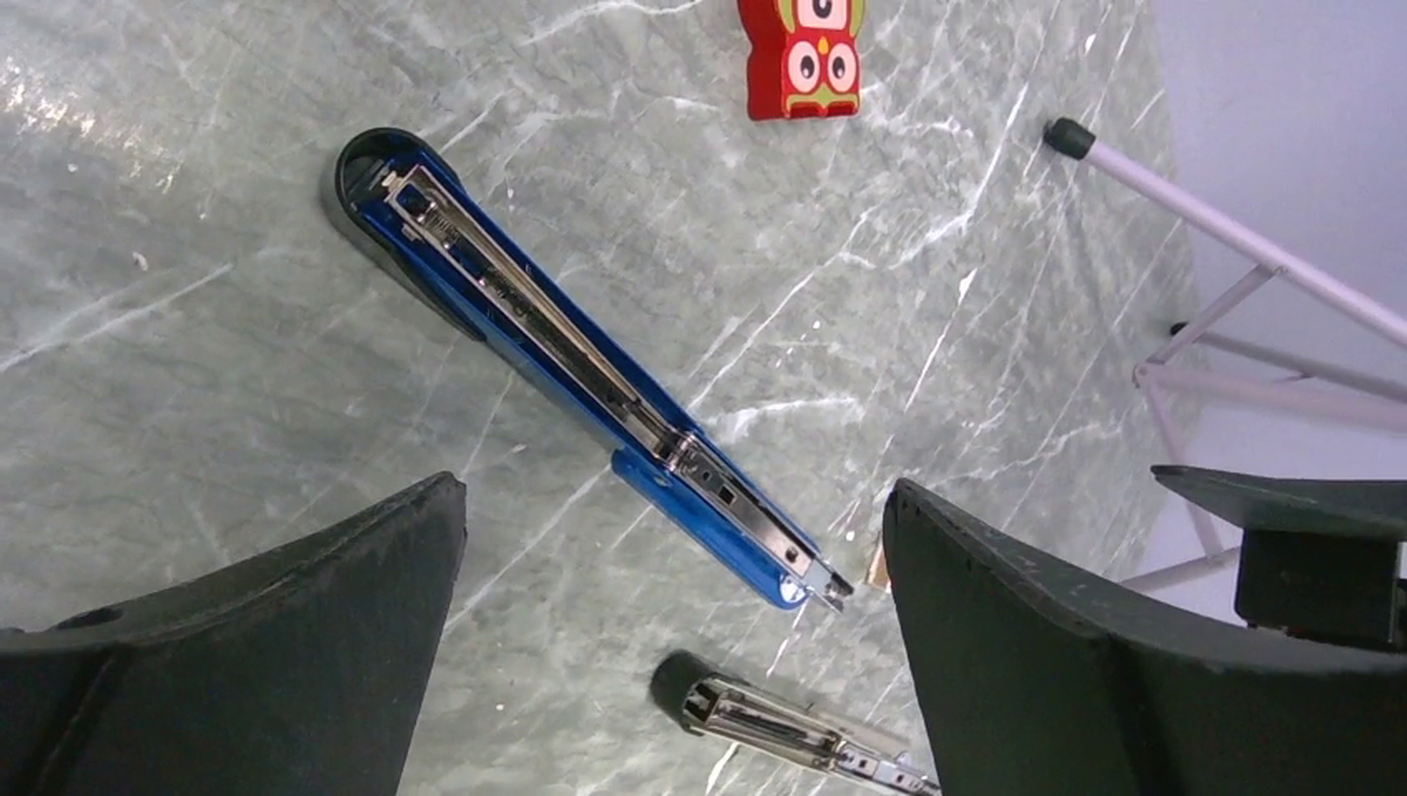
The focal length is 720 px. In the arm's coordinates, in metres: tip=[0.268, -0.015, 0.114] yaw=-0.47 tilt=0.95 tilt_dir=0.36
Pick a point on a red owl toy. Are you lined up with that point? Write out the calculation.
Red owl toy: at (803, 62)
Spot straight below the gripper: (450, 396)
Offset right in the image: about 0.137 m
Offset up in the image: about 0.113 m
Image right, in the arm's axes = (cos(yaw), sin(yaw)) = (cos(-0.47), sin(-0.47)) = (0.892, -0.453)
Image up, in the arm's axes = (-sin(yaw), cos(yaw)) = (0.453, 0.892)
Move = offset right * image right + offset up * image up = 0.137 * (0.892, -0.453) + 0.113 * (0.453, 0.892) = (0.173, 0.039) m
Target = tip + move = (0.268, -0.015) + (0.173, 0.039) = (0.441, 0.024) m
Distance to move = sqrt(0.173^2 + 0.039^2) = 0.177 m
Lined up (within 0.02 m)? 0.177 >= 0.02, so no
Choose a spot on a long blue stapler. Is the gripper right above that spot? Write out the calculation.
Long blue stapler: at (402, 208)
Spot straight below the gripper: (450, 396)
Offset right in the image: about -0.021 m
Offset up in the image: about 0.057 m
Image right, in the arm's axes = (cos(yaw), sin(yaw)) = (cos(-0.47), sin(-0.47)) = (0.892, -0.453)
Image up, in the arm's axes = (-sin(yaw), cos(yaw)) = (0.453, 0.892)
Move = offset right * image right + offset up * image up = -0.021 * (0.892, -0.453) + 0.057 * (0.453, 0.892) = (0.007, 0.060) m
Target = tip + move = (0.268, -0.015) + (0.007, 0.060) = (0.275, 0.045) m
Distance to move = sqrt(0.007^2 + 0.060^2) = 0.060 m
Lined up (within 0.02 m)? 0.060 >= 0.02, so no
